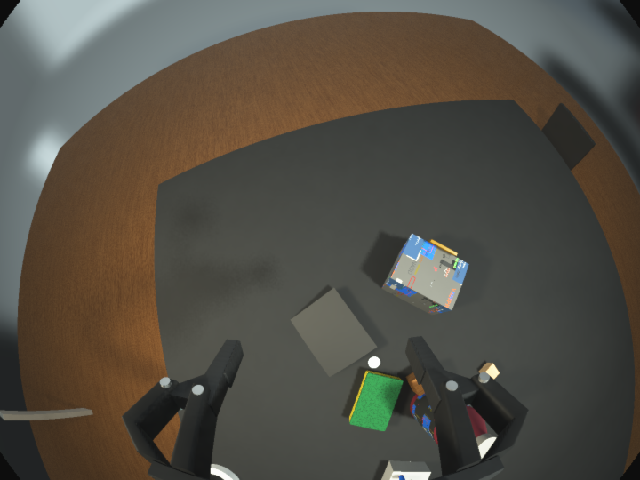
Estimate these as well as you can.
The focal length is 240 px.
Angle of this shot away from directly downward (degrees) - 22°
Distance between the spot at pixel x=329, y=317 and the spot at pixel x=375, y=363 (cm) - 10.6 cm
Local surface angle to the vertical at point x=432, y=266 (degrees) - 90°
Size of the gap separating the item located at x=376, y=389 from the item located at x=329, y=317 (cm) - 2.5 cm
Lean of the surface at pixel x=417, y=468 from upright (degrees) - 1°
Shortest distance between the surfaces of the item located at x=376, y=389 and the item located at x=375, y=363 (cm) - 0.6 cm
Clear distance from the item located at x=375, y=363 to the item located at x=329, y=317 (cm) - 1.1 cm
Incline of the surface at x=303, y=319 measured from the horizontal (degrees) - 15°
